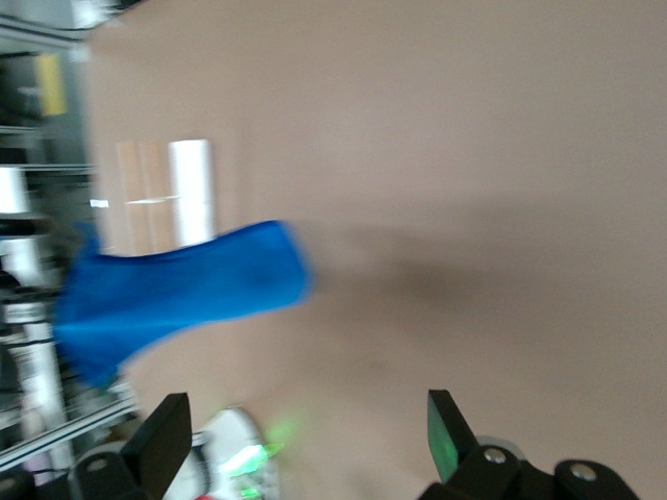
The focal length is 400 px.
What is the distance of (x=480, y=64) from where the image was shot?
47.4 cm

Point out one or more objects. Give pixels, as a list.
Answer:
- towel [178, 293]

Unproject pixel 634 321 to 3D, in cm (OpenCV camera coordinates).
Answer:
(31.5, 7.4, 42.2)

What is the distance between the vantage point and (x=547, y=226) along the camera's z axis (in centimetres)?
45.9

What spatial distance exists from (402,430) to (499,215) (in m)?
0.370

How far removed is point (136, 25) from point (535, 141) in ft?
3.053

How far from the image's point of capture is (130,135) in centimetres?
103.0

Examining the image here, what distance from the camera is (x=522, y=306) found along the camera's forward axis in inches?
19.32

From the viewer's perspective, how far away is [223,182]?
0.821m

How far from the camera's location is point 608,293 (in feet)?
1.419

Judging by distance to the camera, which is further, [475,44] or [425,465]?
[425,465]

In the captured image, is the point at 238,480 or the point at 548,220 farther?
the point at 238,480

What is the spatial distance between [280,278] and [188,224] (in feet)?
1.766

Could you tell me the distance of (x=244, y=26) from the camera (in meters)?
0.710

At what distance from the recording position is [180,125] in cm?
88.2

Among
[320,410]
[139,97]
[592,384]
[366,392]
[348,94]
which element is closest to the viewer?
[592,384]

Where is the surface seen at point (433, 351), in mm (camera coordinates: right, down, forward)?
(139, 143, 577)

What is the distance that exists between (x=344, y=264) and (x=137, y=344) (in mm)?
350
